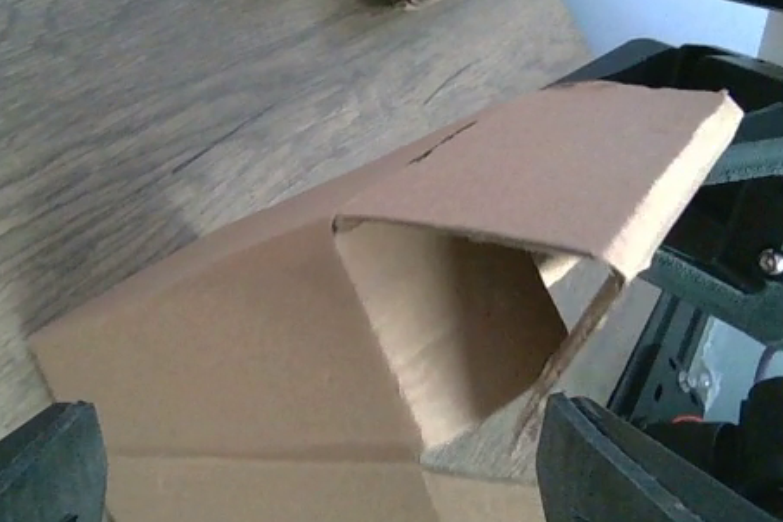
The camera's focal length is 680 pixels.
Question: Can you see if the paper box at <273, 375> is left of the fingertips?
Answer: Yes.

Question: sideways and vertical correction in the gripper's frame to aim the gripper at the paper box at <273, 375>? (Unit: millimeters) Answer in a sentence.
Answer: The alignment correction needed for the paper box at <273, 375> in the gripper frame is 12 mm left and 42 mm down.

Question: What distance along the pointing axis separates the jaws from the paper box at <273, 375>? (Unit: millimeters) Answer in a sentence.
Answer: Measured along the approach axis, the fingertips are short of the paper box at <273, 375> by 63 mm.

